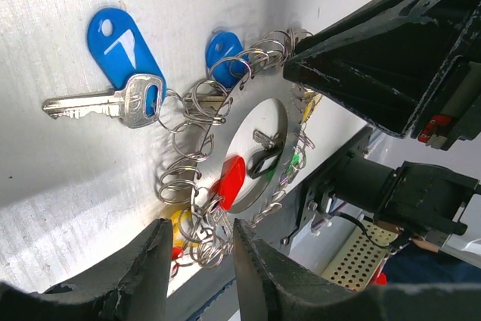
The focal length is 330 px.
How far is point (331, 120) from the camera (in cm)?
35.2
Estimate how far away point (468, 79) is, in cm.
13.6
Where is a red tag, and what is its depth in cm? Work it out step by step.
Pixel: (232, 181)
Endpoints: (221, 207), (241, 157)
Size in the image = sqrt((241 - 221)^2 + (207 - 157)^2) = 54 px
Actual size ≈ 3.8 cm
Distance from the camera = focal length * actual size / size in the image = 330 * 3.8 / 54 = 23.2 cm
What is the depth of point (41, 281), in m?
0.155
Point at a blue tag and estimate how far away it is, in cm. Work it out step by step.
Pixel: (119, 49)
Endpoints: (98, 64), (143, 39)
Size in the image = sqrt((143 - 98)^2 + (64 - 39)^2) = 51 px
Actual size ≈ 2.2 cm
Distance from the camera = focal length * actual size / size in the image = 330 * 2.2 / 51 = 14.2 cm
